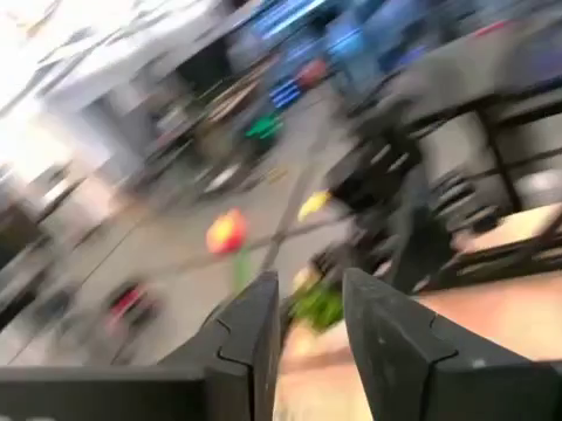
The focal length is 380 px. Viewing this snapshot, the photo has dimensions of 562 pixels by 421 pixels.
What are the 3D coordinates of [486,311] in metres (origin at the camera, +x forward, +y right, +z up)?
(0.667, 0.360, -0.178)

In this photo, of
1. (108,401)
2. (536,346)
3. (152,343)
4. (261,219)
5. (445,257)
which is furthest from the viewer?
(261,219)

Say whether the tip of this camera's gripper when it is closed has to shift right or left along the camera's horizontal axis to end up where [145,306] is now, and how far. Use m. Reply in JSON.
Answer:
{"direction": "left", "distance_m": 1.194}

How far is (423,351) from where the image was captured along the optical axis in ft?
0.201

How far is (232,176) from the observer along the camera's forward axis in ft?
15.462

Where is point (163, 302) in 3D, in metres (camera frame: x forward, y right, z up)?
(3.355, -1.054, -0.822)

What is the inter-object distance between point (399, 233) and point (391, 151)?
8.6cm

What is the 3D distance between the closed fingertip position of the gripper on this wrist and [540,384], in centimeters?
7.5

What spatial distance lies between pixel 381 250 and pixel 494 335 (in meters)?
0.416

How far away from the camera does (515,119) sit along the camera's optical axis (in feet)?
3.376

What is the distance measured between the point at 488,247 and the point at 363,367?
2.570 ft

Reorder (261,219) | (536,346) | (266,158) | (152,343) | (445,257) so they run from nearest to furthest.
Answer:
(445,257)
(536,346)
(152,343)
(261,219)
(266,158)

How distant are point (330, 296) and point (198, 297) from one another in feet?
8.383

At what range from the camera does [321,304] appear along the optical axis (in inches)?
28.30

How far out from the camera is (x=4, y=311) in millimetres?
2331

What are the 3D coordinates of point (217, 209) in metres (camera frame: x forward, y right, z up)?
(4.491, -0.759, 0.007)

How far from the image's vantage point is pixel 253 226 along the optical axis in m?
3.622

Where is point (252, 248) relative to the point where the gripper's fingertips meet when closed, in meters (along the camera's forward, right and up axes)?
(3.158, -0.257, -0.308)

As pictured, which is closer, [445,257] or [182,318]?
[445,257]

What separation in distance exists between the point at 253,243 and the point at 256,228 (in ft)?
0.810

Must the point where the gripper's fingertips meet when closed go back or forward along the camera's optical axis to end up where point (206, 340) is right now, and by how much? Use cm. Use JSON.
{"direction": "back", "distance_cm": 4.4}

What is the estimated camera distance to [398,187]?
1.152 feet

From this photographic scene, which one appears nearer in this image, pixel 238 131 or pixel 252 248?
pixel 252 248

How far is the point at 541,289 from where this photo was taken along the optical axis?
0.648 m

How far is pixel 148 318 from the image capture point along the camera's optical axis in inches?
127.52

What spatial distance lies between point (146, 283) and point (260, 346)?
4085 mm

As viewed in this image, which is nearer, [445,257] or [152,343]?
[445,257]
